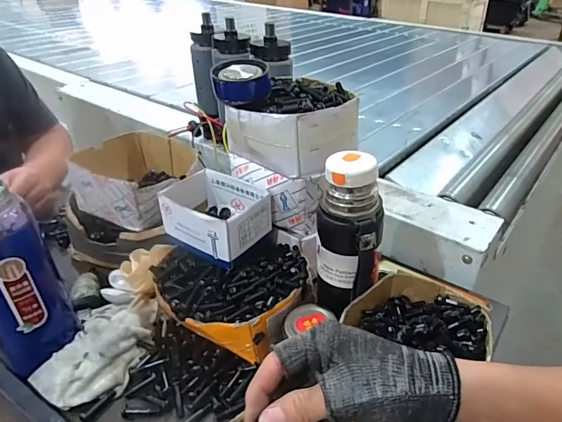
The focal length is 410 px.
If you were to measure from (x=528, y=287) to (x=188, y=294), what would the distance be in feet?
4.768

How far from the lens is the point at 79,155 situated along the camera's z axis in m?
0.673

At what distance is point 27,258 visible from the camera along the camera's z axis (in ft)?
1.455

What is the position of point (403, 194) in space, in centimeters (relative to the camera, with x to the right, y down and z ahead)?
(20.9, -2.8, 67.8)

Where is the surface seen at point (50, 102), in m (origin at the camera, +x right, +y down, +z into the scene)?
(-0.669, -0.317, 1.302)

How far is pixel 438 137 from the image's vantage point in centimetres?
88.8

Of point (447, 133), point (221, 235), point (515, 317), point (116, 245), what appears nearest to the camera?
point (221, 235)

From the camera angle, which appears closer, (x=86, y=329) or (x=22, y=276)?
(x=22, y=276)

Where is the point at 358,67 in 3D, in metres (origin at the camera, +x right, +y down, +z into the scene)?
(0.286, -0.523, 1.475)

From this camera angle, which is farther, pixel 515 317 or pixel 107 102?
pixel 515 317

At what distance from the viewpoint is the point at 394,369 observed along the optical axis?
26.8cm

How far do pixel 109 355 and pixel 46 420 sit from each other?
78 millimetres

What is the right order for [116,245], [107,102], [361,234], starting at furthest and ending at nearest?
[107,102]
[116,245]
[361,234]

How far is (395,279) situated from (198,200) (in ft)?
0.939

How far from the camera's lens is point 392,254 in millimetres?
654

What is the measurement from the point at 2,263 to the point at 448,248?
0.530 meters

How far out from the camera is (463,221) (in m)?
0.605

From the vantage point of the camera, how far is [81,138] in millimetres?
1263

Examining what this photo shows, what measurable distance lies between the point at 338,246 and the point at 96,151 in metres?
0.446

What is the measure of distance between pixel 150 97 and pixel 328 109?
0.794m

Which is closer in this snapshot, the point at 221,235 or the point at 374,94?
the point at 221,235

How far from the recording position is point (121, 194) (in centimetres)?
59.6

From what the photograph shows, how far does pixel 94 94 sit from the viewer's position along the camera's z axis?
1187mm
